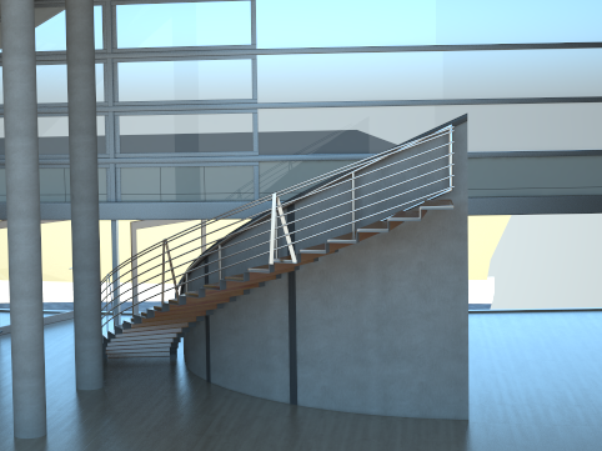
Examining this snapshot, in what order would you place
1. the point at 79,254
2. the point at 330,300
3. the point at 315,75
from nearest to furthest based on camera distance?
the point at 330,300, the point at 79,254, the point at 315,75

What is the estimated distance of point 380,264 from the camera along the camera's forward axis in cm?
1344

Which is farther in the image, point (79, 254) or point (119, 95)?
point (119, 95)

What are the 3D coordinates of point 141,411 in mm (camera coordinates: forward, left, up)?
(13821, 1993, -2326)

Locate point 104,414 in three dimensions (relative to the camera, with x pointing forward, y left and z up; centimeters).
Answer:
(1370, 244, -234)

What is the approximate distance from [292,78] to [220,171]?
1.98 meters

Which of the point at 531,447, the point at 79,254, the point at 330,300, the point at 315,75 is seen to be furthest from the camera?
the point at 315,75

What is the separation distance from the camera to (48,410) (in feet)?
45.6

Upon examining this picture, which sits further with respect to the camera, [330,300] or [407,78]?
[407,78]

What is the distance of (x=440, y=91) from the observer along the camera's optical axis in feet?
60.8

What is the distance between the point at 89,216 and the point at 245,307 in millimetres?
2436

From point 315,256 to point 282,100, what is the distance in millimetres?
6089

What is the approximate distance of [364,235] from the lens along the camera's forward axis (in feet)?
40.9

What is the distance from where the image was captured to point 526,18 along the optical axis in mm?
18523

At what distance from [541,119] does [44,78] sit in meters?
8.44

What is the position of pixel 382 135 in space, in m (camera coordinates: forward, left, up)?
(18.55, -1.36, 1.50)

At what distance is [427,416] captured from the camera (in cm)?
1347

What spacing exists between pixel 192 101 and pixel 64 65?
2.33 m

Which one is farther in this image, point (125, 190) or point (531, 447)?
point (125, 190)

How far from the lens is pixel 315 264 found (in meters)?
13.8

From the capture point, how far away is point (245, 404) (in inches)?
558

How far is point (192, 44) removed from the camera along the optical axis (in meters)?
18.4

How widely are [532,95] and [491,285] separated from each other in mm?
6342
